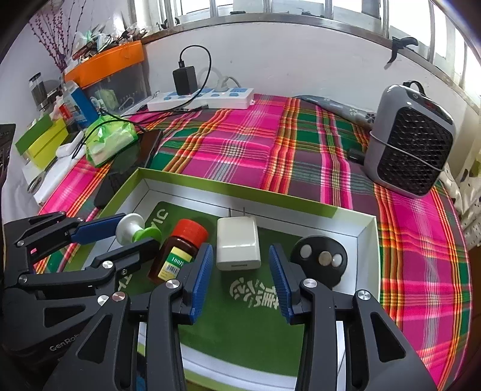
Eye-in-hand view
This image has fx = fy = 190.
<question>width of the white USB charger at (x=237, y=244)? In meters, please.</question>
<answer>0.03 m.</answer>
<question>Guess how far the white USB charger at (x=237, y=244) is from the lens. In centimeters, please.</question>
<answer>14 cm.</answer>
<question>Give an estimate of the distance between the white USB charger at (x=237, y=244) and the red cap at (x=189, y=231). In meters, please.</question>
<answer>0.04 m.</answer>
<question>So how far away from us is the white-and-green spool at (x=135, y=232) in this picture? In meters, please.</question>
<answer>0.13 m.</answer>
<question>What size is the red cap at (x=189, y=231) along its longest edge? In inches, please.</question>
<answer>1 in.</answer>
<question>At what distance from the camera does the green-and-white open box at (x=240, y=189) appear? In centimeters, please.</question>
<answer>16 cm.</answer>
